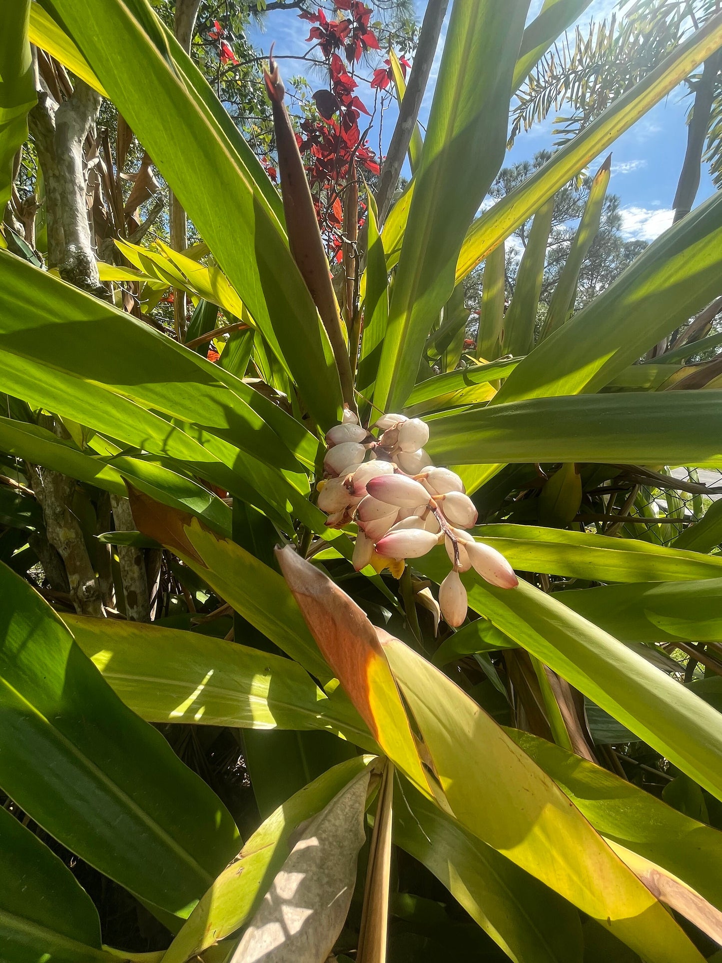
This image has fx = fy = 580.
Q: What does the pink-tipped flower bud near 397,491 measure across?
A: approx. 0.017 m
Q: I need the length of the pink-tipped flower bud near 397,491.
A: approx. 0.033 m
